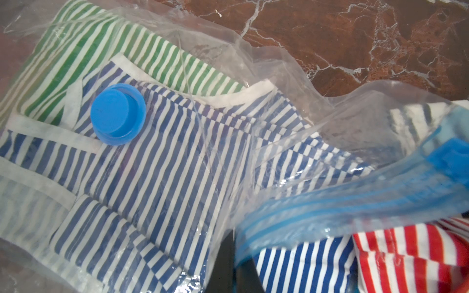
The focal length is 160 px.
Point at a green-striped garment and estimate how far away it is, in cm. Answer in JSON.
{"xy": [87, 35], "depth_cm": 17.1}
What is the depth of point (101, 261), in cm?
13.1
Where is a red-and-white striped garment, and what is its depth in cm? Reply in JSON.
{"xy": [414, 258], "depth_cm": 13.2}
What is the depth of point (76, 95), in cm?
16.0
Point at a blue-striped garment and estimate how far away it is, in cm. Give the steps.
Pixel: (155, 184)
Endpoints: (109, 62), (216, 219)
Apparent size = √((216 - 109)² + (219 - 62)²) = 190 px
Actual size ≈ 18.1 cm
Depth = focal length · actual size / apparent size = 160 · 18.1 / 190 = 15.2 cm
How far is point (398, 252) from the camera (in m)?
0.134
